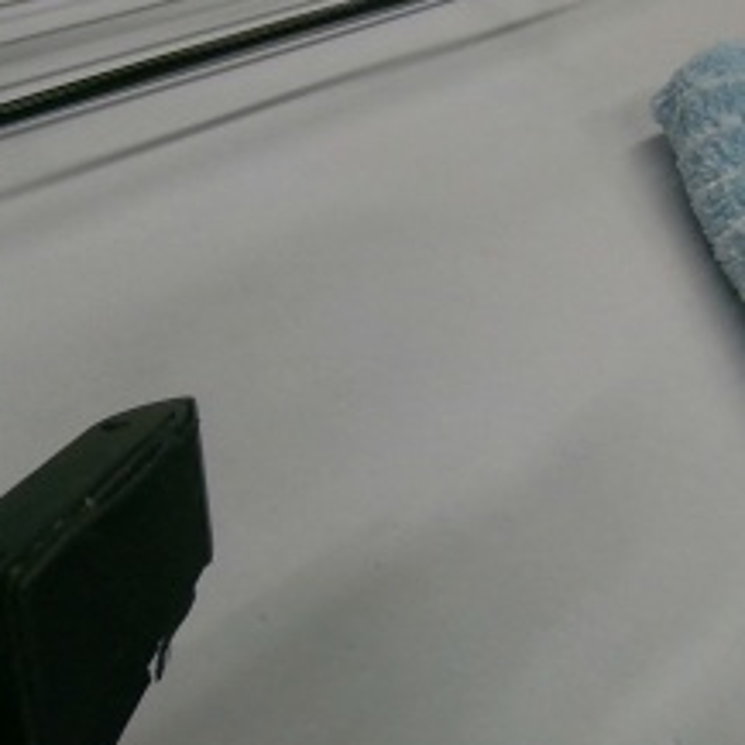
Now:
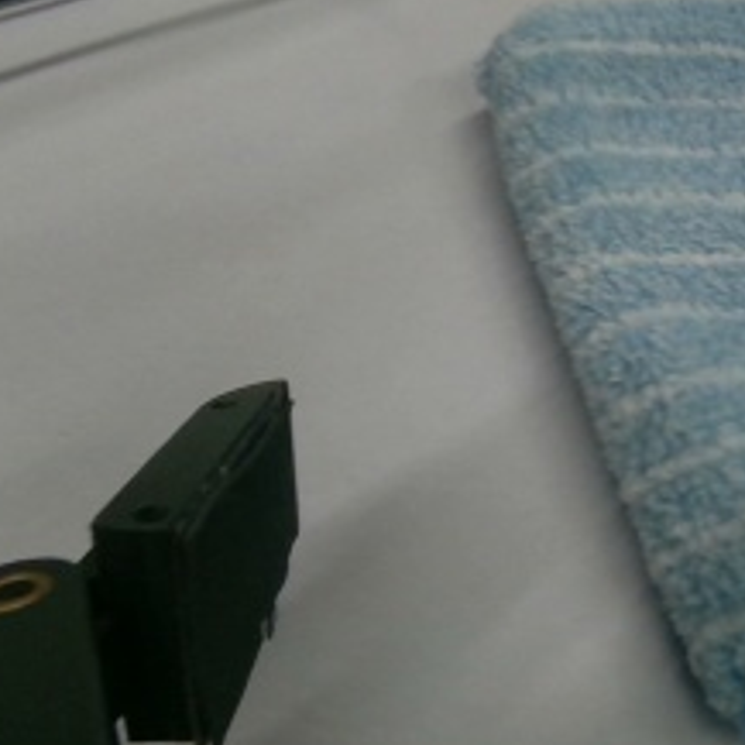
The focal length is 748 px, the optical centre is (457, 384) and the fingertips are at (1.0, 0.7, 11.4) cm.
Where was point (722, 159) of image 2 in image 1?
out of view
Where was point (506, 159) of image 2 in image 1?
[692, 174]
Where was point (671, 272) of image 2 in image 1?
out of view
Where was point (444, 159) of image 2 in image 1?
[623, 178]
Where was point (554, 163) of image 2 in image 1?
[741, 175]
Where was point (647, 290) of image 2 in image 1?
out of view
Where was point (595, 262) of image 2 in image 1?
out of view
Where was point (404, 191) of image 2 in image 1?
[594, 205]
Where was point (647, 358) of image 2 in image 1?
out of view
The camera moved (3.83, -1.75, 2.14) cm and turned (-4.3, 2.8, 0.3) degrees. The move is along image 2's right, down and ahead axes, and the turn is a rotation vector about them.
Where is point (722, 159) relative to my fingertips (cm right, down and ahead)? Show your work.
Same point in image 1: out of view, so can't triangulate
Depth ≈ 16.2 cm
Right of the camera = (x - centre x) × depth / focal length = (722 - 457) × 16.2 / 748 = 5.7 cm
Down from the camera = (y - centre y) × depth / focal length = (159 - 384) × 16.2 / 748 = -4.9 cm
From the fingertips = (right, down, depth) - fingertips = (5.7, -4.9, 16.2) - (1.0, 0.7, 11.4) = (4.7, -5.6, 4.8) cm
Between the fingers? no
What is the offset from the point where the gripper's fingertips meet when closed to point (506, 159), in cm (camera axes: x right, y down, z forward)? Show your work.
Same point in image 1: (692, 174)
Lens distortion: small
With the camera's turn undone = (692, 174) rotated by (4.3, -2.8, -0.3) degrees = (656, 114)
Parallax in x = 656 - 506 = 150 px
Pixels from centre = 656 - 457 = 199 px
Depth = (focal length × move right - pixels from centre × move ahead) / parallax = (748 × 3.83 - 199 × 2.14) / 150 = (2864.84 - 425.86) / 150 = 2438.98 / 150 = 16.3 cm
Right of the camera = (x - centre x) × depth / focal length = (506 - 457) × 16.3 / 748 = 1.1 cm
Down from the camera = (y - centre y) × depth / focal length = (159 - 384) × 16.3 / 748 = -4.9 cm
From the fingertips = (right, down, depth) - fingertips = (1.1, -4.9, 16.3) - (1.0, 0.7, 11.4) = (0.1, -5.6, 4.9) cm
Between the fingers? no
